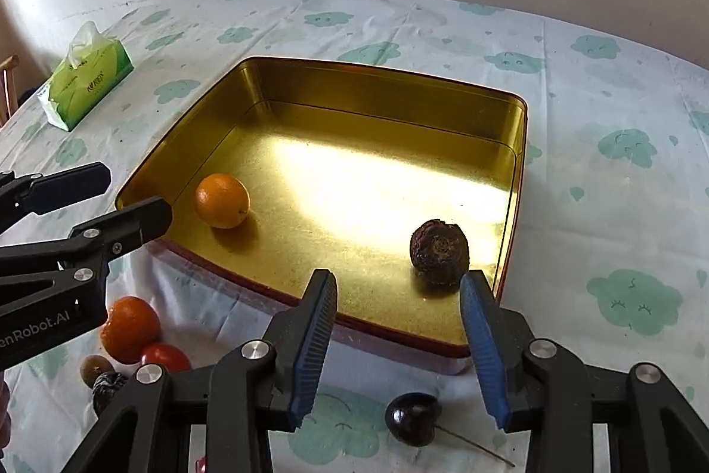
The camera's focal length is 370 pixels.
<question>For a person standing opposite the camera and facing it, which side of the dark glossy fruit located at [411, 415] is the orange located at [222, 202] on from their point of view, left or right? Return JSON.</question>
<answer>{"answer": "right"}</answer>
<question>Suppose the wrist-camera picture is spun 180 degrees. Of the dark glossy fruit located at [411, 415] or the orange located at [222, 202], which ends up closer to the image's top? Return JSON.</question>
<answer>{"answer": "the dark glossy fruit"}</answer>
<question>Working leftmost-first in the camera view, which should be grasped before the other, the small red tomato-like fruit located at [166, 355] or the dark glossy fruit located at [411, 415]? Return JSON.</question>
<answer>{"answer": "the small red tomato-like fruit"}</answer>
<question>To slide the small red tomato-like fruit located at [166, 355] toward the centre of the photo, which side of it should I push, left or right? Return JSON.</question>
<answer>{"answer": "left"}</answer>
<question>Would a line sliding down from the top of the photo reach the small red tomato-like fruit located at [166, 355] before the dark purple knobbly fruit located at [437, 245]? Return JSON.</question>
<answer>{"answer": "no"}</answer>
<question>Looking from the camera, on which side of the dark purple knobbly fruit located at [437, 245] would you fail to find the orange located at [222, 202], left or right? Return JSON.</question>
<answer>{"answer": "right"}</answer>
